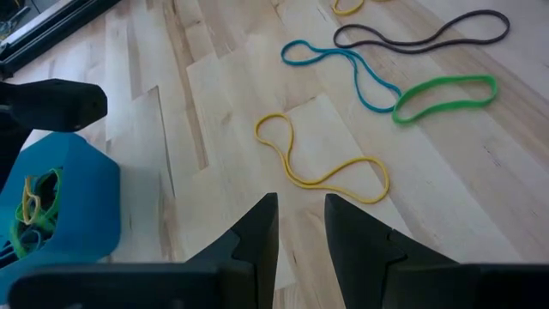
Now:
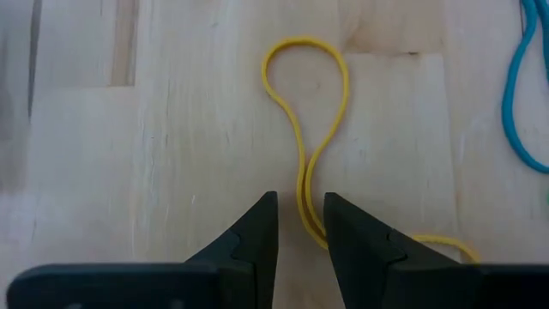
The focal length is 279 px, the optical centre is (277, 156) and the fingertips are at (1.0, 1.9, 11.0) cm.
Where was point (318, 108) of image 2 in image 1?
[283, 138]
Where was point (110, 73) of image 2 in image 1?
[199, 165]
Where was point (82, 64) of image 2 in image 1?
[188, 167]
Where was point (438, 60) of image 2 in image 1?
[324, 95]
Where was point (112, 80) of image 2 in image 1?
[200, 167]
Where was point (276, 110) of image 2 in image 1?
[266, 148]
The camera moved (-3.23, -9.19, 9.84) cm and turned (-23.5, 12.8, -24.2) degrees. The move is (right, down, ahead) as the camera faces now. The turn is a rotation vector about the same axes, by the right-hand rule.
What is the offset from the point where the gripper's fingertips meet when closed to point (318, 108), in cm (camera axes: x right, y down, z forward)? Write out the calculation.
In image 1: (283, 138)
Lens distortion: small
Corrected for the turn = (283, 138) rotated by (23.5, -12.8, 24.2) degrees = (252, 5)
Shift in y = 5 - 108 = -103 px
Pixels from centre = 5 - 156 = -151 px
Depth = (focal length * move down - pixels from centre * move ahead) / shift = (279 * (-9.19) - (-151) * 9.84) / (-103) = (-2564.01 - (-1485.84)) / (-103) = -1078.17 / (-103) = 10.5 cm
Right of the camera = (x - centre x) * depth / focal length = (318 - 277) * 10.5 / 279 = 1.5 cm
Down from the camera = (y - centre y) * depth / focal length = (108 - 156) * 10.5 / 279 = -1.8 cm
Offset = (right, down, depth) - fingertips = (1.5, -1.8, 10.5) - (1.0, 1.9, 11.0) = (0.5, -3.7, -0.5) cm
Would closing now pinch that exact spot? no
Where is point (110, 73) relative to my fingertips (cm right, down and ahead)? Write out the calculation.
In image 1: (199, 165)
Lens distortion: small
Corrected for the turn = (199, 165) rotated by (23.5, -12.8, 24.2) degrees = (146, -14)
Shift in y = -14 - 73 = -87 px
Pixels from centre = -14 - 156 = -170 px
Depth = (focal length * move down - pixels from centre * move ahead) / shift = (279 * (-9.19) - (-170) * 9.84) / (-87) = (-2564.01 - (-1672.8)) / (-87) = -891.21 / (-87) = 10.2 cm
Right of the camera = (x - centre x) * depth / focal length = (110 - 277) * 10.2 / 279 = -6.1 cm
Down from the camera = (y - centre y) * depth / focal length = (73 - 156) * 10.2 / 279 = -3.0 cm
Offset = (right, down, depth) - fingertips = (-6.1, -3.0, 10.2) - (1.0, 1.9, 11.0) = (-7.1, -4.9, -0.8) cm
Would closing now pinch that exact spot? no
